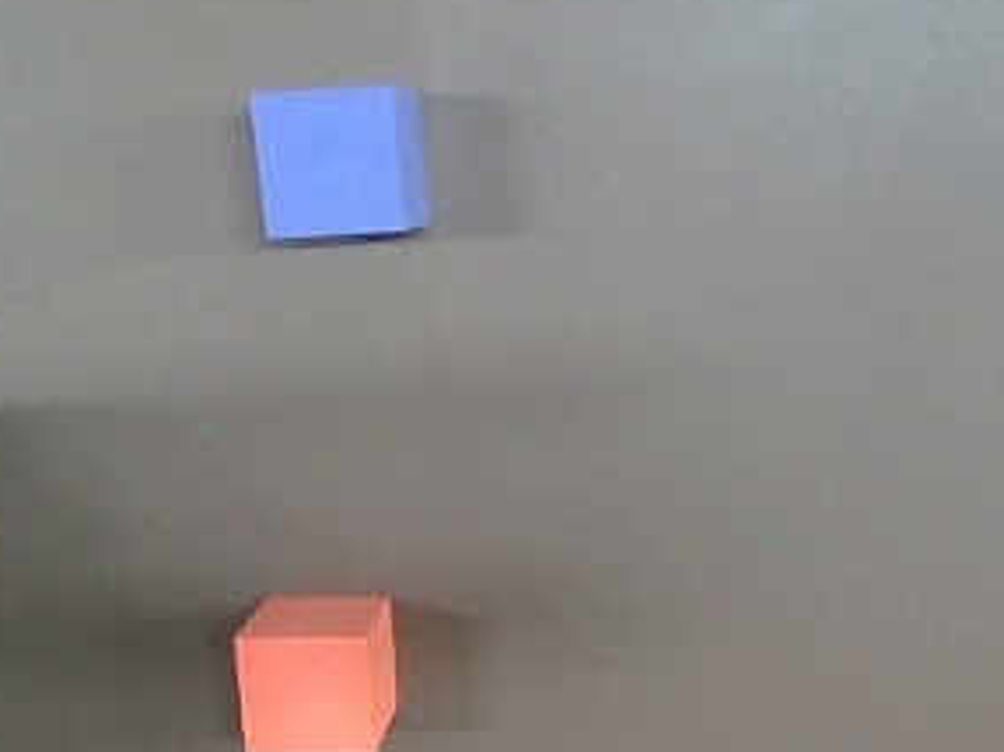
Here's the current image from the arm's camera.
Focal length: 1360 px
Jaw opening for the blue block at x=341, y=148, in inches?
Approximately 2.6 inches.
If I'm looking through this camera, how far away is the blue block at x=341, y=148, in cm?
Depth: 56.4 centimetres.
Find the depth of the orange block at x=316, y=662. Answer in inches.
It's 24.7 inches away.
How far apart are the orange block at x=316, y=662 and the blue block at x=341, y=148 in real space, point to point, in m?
Approximately 0.232 metres.
